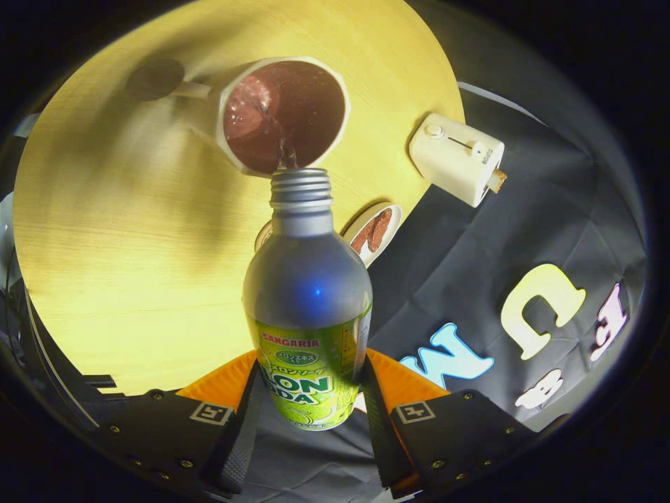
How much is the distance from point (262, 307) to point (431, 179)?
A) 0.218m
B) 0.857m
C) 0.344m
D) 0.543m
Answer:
D
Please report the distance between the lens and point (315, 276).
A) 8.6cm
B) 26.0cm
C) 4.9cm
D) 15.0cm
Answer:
A
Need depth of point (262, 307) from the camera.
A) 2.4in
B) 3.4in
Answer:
B
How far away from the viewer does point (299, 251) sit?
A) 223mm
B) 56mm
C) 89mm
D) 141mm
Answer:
C
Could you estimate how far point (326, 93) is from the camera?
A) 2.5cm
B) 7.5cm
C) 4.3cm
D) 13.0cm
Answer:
D
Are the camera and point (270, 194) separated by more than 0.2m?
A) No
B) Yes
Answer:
B
